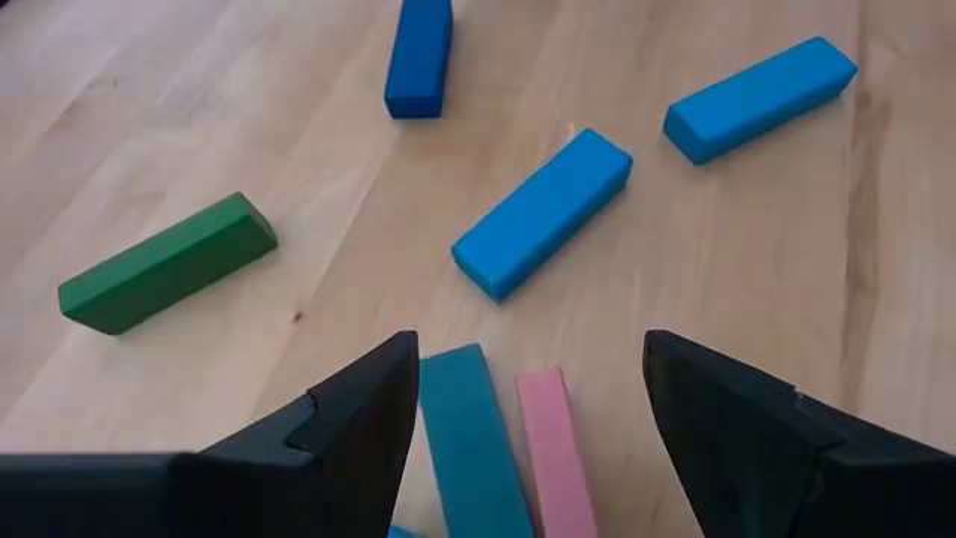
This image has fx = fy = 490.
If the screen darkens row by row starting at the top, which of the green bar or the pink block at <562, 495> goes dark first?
the green bar

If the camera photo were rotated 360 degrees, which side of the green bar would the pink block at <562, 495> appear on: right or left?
right

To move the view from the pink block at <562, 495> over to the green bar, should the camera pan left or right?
left

